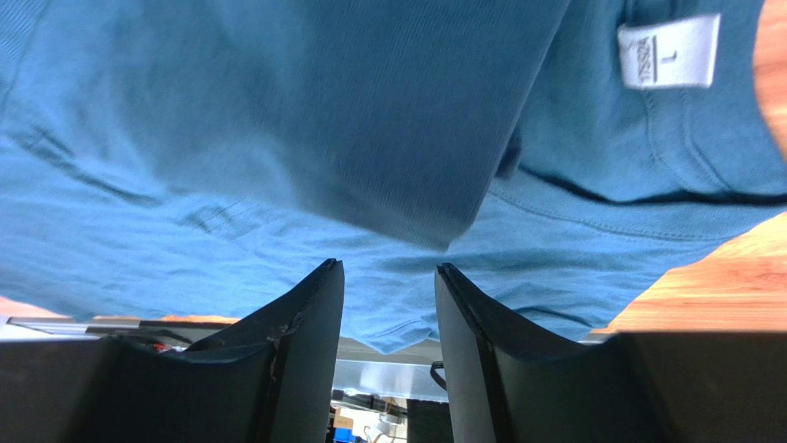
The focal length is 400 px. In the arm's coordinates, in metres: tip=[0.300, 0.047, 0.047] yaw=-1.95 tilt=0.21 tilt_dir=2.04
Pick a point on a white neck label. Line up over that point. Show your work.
White neck label: at (668, 50)
Spot straight below the gripper: (398, 192)
Offset right in the image ≈ 0.067 m
Offset up in the image ≈ 0.074 m
Image right, in the arm's axes = (cos(yaw), sin(yaw)) = (cos(-1.95), sin(-1.95)) = (-0.370, -0.929)
Image up, in the arm's axes = (-sin(yaw), cos(yaw)) = (0.929, -0.370)
Move = offset right * image right + offset up * image up = 0.067 * (-0.370, -0.929) + 0.074 * (0.929, -0.370) = (0.044, -0.090) m
New position = tip + move = (0.300, 0.047) + (0.044, -0.090) = (0.344, -0.043) m
Distance to move = sqrt(0.044^2 + (-0.090)^2) = 0.100 m
Lined up already (within 0.02 m)? 0.100 >= 0.02, so no
